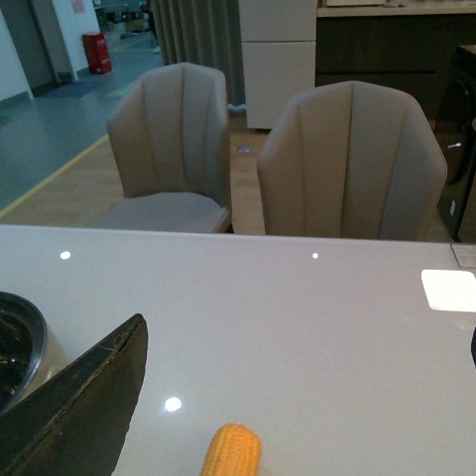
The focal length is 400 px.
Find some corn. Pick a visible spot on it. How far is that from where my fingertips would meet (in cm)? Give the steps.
Where the fingertips would meet: at (307, 331), depth: about 10.0 cm
Corn: at (233, 455), depth: about 37.4 cm
Forward = object depth - fingertip depth = 37.4 - 10.0 = 27.4 cm
Right of the fingertips: about -4.9 cm
Down from the fingertips: about 18.1 cm
Distance = sqrt(forward^2 + right^2 + down^2) = sqrt(27.4^2 + (-4.9)^2 + 18.1^2) = 33.2 cm
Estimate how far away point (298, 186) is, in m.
1.021
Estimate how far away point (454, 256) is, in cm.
74.4
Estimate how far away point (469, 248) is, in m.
0.761
